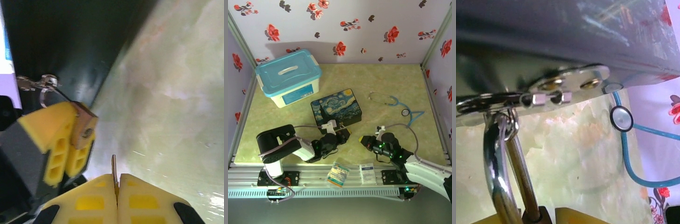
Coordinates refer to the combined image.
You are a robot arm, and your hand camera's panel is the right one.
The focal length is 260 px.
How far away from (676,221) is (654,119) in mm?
479

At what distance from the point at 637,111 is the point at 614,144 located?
0.947 ft

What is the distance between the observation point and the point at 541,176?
0.200 meters

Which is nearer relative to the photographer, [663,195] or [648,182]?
[648,182]

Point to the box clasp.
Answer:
[525,99]

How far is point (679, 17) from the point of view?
69.2 centimetres

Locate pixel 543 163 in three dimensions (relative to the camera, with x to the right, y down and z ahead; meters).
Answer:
(-0.020, 0.042, 0.208)

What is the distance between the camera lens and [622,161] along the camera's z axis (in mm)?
430

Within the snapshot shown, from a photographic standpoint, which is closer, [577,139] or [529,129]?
[529,129]

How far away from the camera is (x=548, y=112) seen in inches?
9.42

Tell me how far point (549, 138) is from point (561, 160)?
26 mm

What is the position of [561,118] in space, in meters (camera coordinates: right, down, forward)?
(-0.007, 0.007, 0.261)

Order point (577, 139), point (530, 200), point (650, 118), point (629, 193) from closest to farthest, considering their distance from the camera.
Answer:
point (530, 200)
point (577, 139)
point (629, 193)
point (650, 118)

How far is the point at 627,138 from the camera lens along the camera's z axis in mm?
512

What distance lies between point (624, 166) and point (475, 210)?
34.2 centimetres

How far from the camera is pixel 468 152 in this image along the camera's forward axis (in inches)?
5.44

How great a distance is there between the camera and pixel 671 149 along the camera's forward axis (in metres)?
0.623

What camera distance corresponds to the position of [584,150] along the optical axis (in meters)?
0.295
